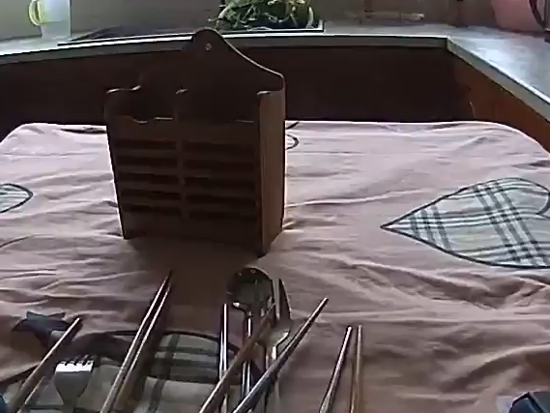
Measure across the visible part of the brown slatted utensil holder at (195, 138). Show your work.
Real size ~ 18.8 cm
Opposite edges: (193, 238), (196, 33)
Size in pixels = sqrt((196 - 193)**2 + (238 - 33)**2) = 205 px
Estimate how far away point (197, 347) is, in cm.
38.7
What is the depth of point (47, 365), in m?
0.365
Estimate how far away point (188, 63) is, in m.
0.537
